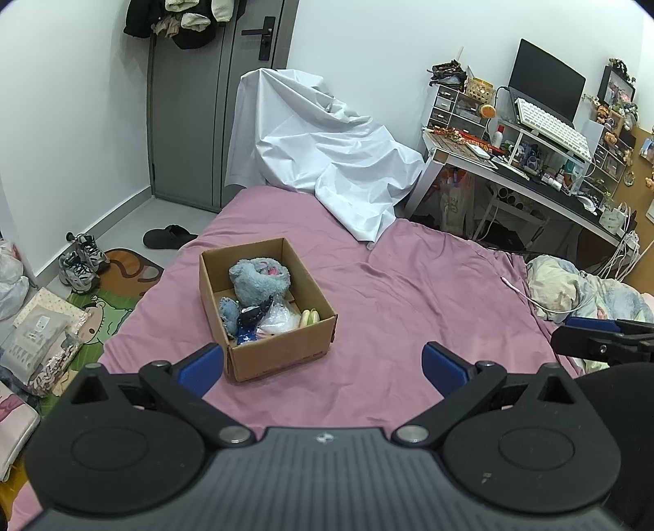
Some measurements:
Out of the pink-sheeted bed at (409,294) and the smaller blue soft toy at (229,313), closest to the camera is the smaller blue soft toy.
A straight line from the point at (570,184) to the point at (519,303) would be 704 millimeters long.
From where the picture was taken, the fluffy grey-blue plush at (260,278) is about 475 millimeters away.
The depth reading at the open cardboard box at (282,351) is 395 millimeters.
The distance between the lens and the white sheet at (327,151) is 947 millimeters.
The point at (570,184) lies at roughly 888 millimeters from the camera.
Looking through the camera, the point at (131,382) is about 77 millimeters away.
